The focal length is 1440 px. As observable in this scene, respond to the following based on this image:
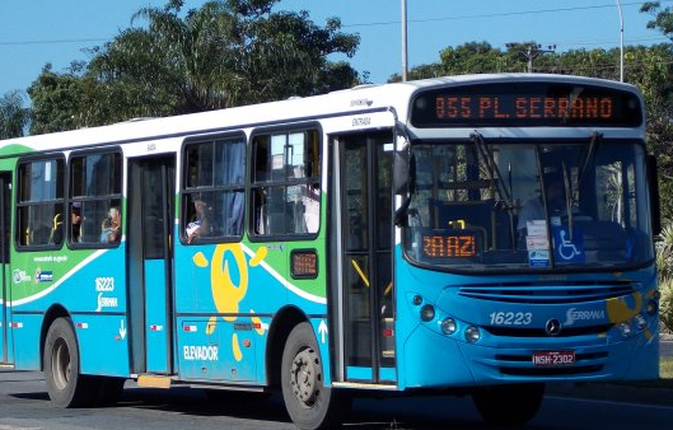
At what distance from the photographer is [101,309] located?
16730 millimetres

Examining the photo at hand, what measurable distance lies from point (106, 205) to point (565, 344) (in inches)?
258

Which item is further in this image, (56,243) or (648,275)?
(56,243)

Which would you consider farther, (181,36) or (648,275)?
(181,36)

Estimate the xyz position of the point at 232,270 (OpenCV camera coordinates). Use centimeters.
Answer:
(-106, 56, 1461)

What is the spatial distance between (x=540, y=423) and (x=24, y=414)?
588 cm

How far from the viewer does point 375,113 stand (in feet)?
41.7

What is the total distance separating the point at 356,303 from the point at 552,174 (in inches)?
82.2

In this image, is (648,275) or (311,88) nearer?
(648,275)

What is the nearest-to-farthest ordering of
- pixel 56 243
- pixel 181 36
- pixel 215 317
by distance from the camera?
pixel 215 317, pixel 56 243, pixel 181 36

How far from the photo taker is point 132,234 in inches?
643

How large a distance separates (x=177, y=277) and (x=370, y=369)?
3.46 meters

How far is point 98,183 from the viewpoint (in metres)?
17.0

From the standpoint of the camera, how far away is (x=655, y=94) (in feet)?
185

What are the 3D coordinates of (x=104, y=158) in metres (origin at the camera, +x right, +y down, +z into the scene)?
(-2.72, -0.67, 16.87)

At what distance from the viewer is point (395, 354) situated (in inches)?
489

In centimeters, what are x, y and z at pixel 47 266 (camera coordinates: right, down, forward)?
(-356, 64, 1768)

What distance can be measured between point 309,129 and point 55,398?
5848 mm

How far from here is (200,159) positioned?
15.3 metres

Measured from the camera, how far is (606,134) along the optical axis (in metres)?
13.0

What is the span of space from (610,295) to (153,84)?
27.8 meters

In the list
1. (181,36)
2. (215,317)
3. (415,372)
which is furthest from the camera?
(181,36)

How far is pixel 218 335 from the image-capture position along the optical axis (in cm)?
1480
